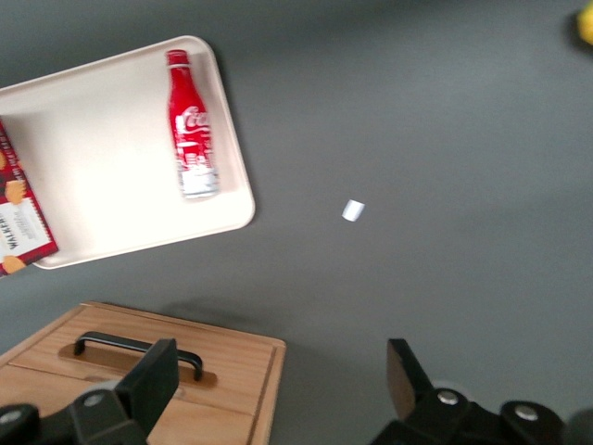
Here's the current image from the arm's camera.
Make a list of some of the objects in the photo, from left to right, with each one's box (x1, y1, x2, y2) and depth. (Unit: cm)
- white tray: [0, 36, 255, 269], 52.9 cm
- wooden box: [0, 303, 285, 445], 43.2 cm
- red cookie box: [0, 120, 58, 277], 53.5 cm
- red Coca-Cola bottle: [167, 49, 219, 198], 46.8 cm
- small white plastic piece: [342, 199, 365, 222], 52.4 cm

